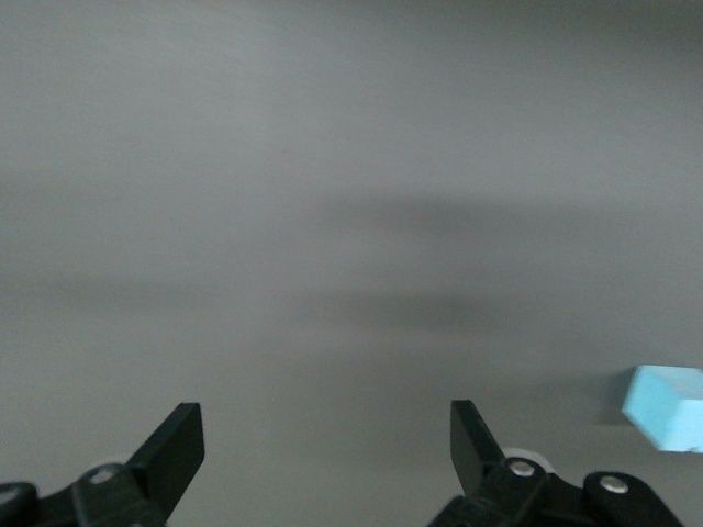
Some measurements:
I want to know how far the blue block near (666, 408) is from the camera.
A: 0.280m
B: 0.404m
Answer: B
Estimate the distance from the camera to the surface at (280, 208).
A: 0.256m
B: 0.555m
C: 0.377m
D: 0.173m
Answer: C
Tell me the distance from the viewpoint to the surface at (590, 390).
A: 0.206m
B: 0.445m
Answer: B
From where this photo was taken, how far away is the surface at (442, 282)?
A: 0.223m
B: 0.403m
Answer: B
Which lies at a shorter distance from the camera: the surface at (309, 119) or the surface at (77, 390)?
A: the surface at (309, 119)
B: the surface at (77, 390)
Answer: A
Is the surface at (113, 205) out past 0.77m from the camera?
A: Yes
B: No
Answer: B
